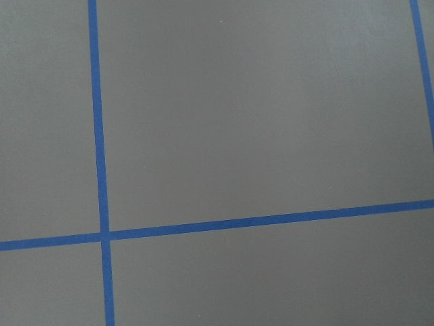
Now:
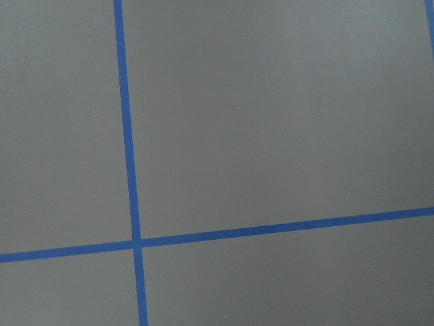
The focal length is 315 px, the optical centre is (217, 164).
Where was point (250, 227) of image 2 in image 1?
[226, 220]
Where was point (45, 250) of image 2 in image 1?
[8, 242]
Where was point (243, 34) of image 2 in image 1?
[220, 20]
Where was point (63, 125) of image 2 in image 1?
[31, 112]
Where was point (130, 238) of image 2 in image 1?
[98, 230]
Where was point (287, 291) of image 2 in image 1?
[265, 289]
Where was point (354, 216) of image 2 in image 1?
[337, 210]
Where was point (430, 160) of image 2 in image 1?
[416, 151]
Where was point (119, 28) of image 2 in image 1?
[93, 14]
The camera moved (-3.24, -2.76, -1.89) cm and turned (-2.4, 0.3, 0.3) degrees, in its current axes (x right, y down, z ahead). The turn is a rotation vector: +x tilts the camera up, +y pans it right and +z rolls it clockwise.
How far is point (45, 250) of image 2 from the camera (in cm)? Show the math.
In image 1: (8, 242)
Lens distortion: small
With the camera's turn undone = (8, 242) rotated by (2.4, -0.3, -0.3) degrees = (8, 229)
Parallax in x = 8 - 45 = -37 px
Pixels from centre = 8 - 217 = -209 px
Depth = (focal length * move right - pixels from centre * move ahead) / parallax = (315 * (-3.24) - (-209) * (-1.89)) / (-37) = (-1020.6 - 395.01) / (-37) = -1415.61 / (-37) = 38.3 cm
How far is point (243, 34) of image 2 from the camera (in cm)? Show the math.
In image 1: (220, 20)
Lens distortion: small
With the camera's turn undone = (220, 20) rotated by (2.4, -0.3, -0.3) degrees = (218, 4)
Parallax in y = 4 - 34 = -30 px
Pixels from centre = 4 - 164 = -160 px
Depth = (focal length * move down - pixels from centre * move ahead) / parallax = (315 * (-2.76) - (-160) * (-1.89)) / (-30) = (-869.4 - 302.4) / (-30) = -1171.8 / (-30) = 39.1 cm
